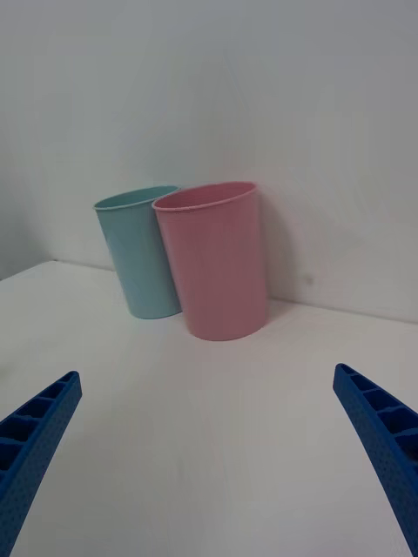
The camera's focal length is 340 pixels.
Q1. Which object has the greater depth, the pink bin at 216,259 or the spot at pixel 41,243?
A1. The spot at pixel 41,243, it's more distant.

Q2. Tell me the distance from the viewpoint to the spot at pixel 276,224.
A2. It's 57.6 cm away.

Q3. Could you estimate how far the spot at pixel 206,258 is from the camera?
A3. That's 49.1 cm.

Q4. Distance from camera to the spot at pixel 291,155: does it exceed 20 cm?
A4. yes

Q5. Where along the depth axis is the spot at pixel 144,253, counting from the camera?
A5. 59.6 cm or so.

